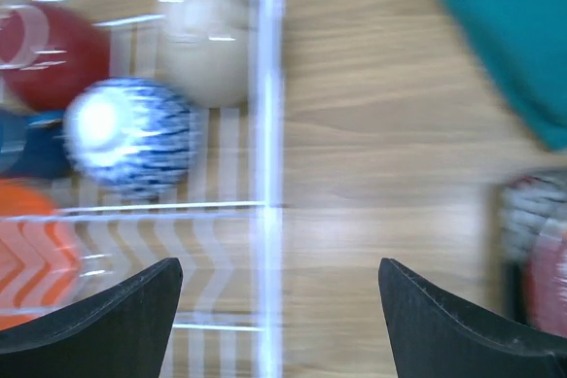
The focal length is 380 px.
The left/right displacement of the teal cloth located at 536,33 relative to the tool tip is 7.3 inches to the right.
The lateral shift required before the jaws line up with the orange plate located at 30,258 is 9.5 inches to the left.
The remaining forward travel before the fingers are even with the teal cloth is 8.1 inches.
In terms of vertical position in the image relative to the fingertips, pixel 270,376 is further down.
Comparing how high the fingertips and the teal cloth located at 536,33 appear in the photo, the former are lower.
